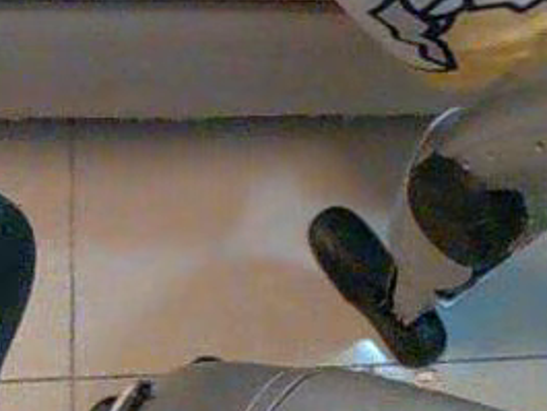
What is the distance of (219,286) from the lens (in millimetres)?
845

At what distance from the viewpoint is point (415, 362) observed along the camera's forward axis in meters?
0.878

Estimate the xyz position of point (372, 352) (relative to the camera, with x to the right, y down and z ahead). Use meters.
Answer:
(0.102, 0.151, 0.875)

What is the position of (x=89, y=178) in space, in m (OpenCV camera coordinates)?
(-0.186, -0.027, 0.845)

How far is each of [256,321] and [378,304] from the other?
12.4 cm

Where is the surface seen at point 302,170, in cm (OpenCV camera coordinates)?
(3.1, -3.7, 88.5)

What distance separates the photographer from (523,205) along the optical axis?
53.9 cm

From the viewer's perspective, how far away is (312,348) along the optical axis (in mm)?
848

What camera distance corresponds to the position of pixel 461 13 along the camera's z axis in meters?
0.521

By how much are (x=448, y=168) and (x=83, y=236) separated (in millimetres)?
412

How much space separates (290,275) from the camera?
0.859m

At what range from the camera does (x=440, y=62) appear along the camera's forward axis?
0.576 meters

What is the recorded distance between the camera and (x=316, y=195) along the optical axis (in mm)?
882

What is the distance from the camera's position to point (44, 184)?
83.5cm
